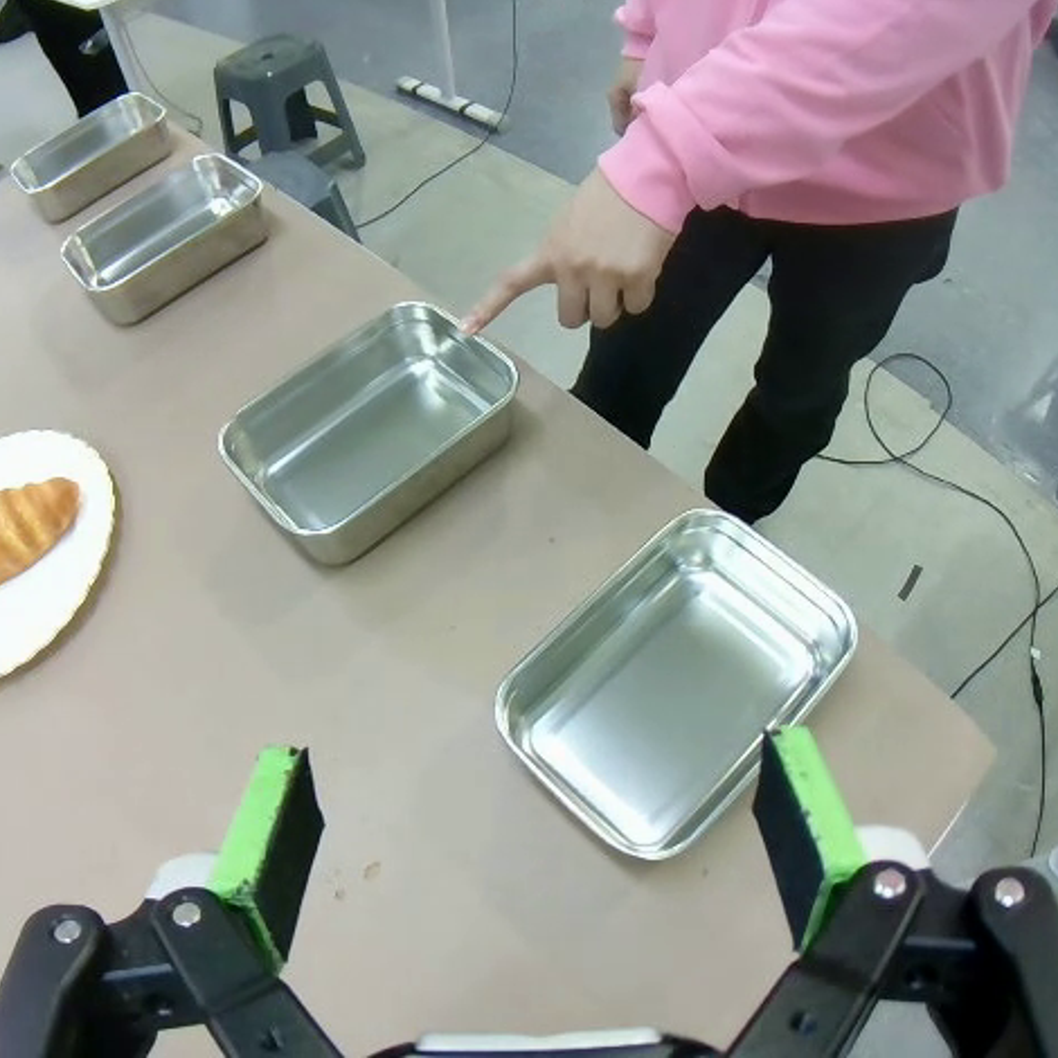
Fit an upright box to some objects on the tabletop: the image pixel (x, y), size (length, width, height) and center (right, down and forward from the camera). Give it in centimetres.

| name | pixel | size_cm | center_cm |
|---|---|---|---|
| silver metal tray | [647, 712] | [18.0, 13.1, 4.6] | [8.4, 8.5, 44.3] |
| silver metal tray | [356, 442] | [18.6, 13.9, 5.0] | [-10.2, -6.7, 54.2] |

